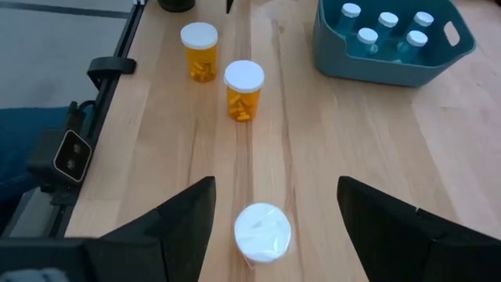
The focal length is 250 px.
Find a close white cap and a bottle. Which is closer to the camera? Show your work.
Close white cap: pixel (263, 232), depth ~ 19.7 cm
Bottle: pixel (350, 11), depth ~ 37.0 cm
Compare the depths: 19.7 < 37.0
Closer: close white cap
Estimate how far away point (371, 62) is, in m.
0.339
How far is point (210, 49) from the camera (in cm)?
31.3
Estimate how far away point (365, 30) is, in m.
0.345
